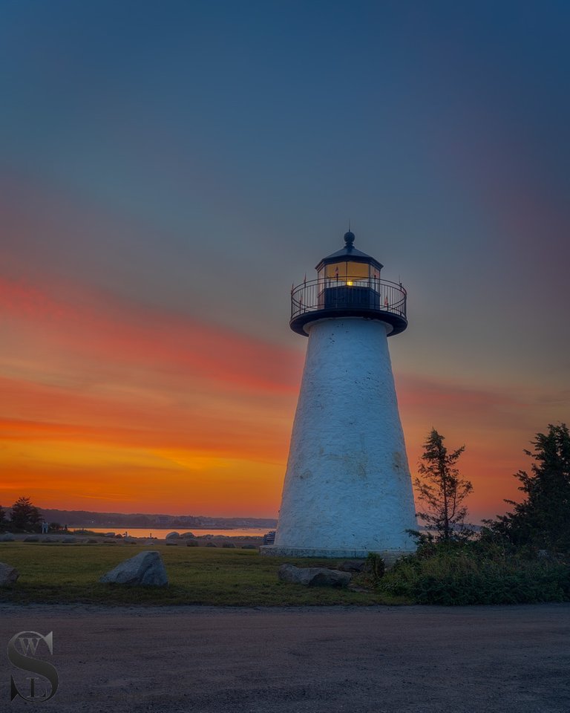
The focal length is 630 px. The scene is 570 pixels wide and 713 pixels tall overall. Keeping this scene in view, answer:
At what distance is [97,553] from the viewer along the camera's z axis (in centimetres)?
2464

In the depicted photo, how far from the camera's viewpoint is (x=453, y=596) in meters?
16.0

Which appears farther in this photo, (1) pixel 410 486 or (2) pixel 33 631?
(1) pixel 410 486

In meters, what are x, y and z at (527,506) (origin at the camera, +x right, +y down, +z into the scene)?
(11.13, 6.90, 29.00)

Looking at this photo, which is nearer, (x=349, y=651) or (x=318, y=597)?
(x=349, y=651)

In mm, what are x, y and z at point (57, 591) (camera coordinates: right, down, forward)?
(-5040, 5204, 13992)

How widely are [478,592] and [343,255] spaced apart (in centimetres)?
1800

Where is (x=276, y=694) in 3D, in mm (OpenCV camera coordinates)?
(-101, 3997, 7484)

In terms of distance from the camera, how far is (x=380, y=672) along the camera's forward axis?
28.5 feet

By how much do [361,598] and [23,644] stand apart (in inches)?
343

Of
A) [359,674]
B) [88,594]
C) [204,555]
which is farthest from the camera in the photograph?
[204,555]

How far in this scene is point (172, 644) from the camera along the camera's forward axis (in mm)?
9766

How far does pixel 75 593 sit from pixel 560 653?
9.79 metres

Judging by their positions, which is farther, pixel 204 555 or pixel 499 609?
pixel 204 555

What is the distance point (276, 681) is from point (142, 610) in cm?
589

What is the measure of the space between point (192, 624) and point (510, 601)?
917 centimetres

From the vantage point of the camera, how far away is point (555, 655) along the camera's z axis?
33.4 feet

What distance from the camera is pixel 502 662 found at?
31.4 ft

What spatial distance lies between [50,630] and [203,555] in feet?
53.9

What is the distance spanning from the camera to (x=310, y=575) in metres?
17.1

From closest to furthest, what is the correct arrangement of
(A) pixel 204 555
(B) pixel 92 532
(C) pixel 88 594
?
(C) pixel 88 594, (A) pixel 204 555, (B) pixel 92 532

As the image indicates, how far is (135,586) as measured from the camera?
14672 mm

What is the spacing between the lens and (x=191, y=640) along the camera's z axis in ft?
33.1
